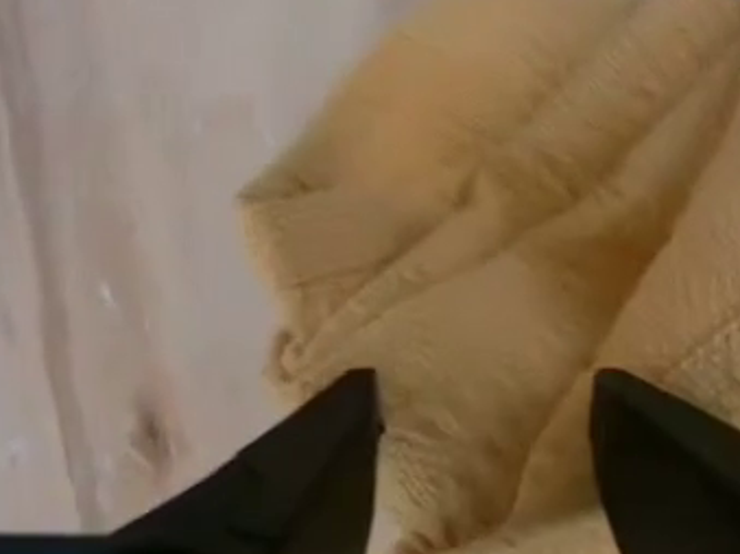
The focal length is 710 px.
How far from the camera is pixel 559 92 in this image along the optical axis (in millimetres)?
149

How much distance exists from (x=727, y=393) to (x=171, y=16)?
194 millimetres

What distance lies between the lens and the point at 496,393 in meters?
0.114

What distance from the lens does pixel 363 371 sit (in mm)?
103

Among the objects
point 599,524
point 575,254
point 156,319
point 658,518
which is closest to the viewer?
point 658,518

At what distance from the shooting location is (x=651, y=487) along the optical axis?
0.080 meters

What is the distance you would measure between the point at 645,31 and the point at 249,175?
12.2 cm

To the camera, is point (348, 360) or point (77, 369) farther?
point (77, 369)

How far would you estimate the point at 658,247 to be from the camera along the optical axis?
130mm

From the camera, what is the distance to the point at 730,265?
11.1cm

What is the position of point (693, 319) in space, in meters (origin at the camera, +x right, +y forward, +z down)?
(0.051, 0.109, 0.007)

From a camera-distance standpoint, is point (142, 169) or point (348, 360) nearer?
point (348, 360)

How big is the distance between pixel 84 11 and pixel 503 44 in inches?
5.66

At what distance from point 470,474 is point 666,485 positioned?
0.041m

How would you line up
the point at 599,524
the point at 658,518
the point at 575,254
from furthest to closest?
the point at 575,254 → the point at 599,524 → the point at 658,518

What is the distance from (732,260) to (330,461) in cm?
7.6

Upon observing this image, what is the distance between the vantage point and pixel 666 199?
13.3 centimetres

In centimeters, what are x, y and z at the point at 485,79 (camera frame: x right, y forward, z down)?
(2.6, 15.7, -4.4)

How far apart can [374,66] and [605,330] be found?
8.2 cm

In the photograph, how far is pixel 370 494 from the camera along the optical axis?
0.311 feet

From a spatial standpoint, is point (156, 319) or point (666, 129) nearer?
point (666, 129)

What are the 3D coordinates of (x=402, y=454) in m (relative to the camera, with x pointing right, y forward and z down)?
(0.005, 0.111, 0.028)

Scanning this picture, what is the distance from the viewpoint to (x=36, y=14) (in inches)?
9.11
